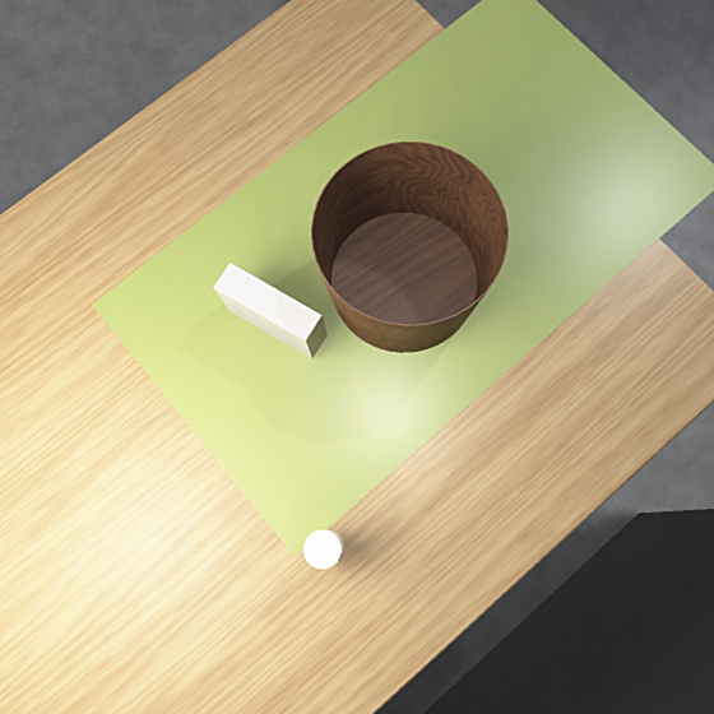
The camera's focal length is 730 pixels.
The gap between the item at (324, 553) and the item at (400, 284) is 19 centimetres.
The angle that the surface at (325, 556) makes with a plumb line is 90°.
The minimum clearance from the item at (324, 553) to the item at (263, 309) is 17 centimetres.
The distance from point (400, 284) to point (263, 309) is 16 centimetres.
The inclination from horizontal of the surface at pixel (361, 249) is 0°.
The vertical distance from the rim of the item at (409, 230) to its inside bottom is 13 centimetres.
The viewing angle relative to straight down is 13°.
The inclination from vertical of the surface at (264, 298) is 90°.
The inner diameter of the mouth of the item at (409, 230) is 17 centimetres.
